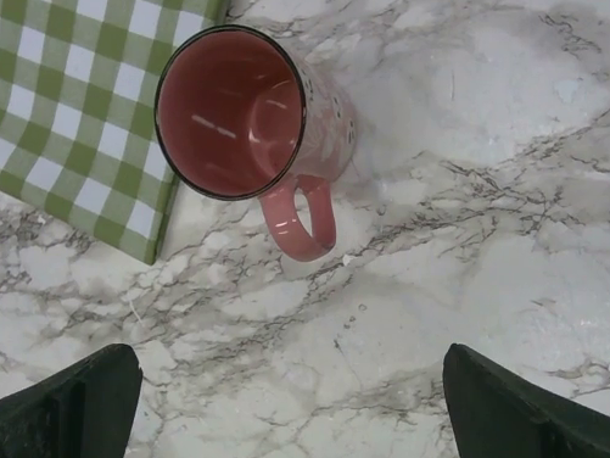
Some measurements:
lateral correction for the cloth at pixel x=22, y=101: Left
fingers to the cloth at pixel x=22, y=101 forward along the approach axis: 329 millimeters
